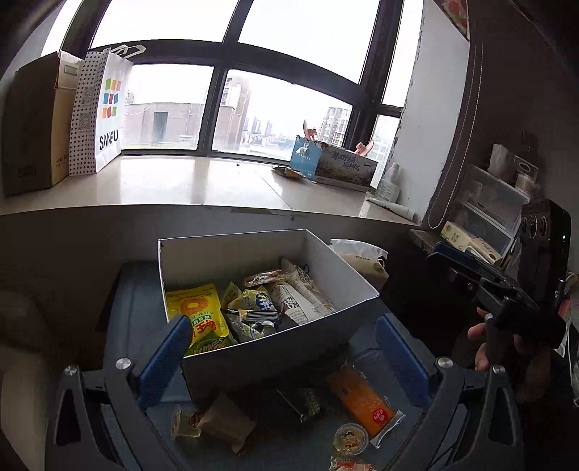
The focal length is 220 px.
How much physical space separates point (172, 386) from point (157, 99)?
0.981m

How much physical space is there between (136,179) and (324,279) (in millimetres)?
526

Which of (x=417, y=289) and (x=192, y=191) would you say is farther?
(x=417, y=289)

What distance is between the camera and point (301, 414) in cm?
21.9

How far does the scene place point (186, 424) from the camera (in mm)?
171

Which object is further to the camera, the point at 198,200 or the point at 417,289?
the point at 417,289

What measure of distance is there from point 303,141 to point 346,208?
1.379 feet

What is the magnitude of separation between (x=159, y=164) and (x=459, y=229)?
109.9 cm

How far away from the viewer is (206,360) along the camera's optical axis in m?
0.182

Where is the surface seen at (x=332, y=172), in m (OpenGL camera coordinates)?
(0.187, 0.310, -0.832)

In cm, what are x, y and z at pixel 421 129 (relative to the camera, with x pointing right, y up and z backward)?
(54.8, 49.3, -67.8)

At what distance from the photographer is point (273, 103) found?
2.763 ft

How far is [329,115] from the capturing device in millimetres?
962

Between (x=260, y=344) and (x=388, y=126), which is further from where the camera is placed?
(x=388, y=126)

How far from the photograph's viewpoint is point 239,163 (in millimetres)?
838

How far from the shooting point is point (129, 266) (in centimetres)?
39.3

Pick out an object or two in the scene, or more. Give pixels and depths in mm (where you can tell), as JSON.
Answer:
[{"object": "white open box", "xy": [261, 359], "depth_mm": 230}, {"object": "small jelly cup", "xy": [350, 438]}, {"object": "yellow bag", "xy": [199, 315], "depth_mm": 281}, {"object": "dark blue table", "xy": [134, 308], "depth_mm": 314}, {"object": "brown packet", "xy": [224, 424], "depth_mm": 189}, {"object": "orange packet", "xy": [362, 399], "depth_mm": 265}]

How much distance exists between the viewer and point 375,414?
0.792 ft
